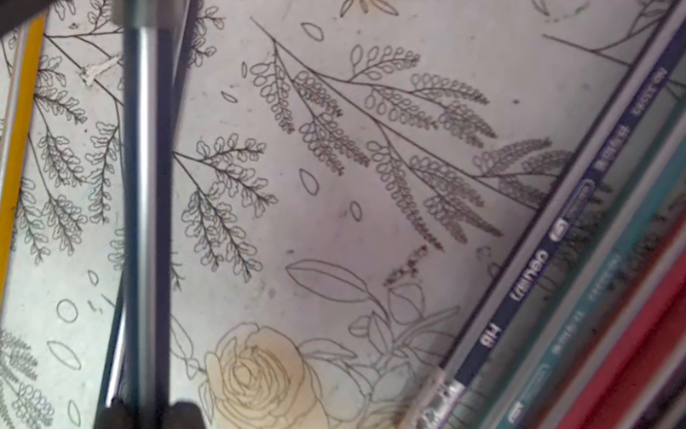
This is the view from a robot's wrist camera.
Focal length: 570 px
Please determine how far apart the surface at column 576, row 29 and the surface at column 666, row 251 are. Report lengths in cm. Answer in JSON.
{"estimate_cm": 5.0}
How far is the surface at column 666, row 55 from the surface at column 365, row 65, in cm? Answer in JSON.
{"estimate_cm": 6.4}
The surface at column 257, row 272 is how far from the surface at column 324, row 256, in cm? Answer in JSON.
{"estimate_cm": 1.8}
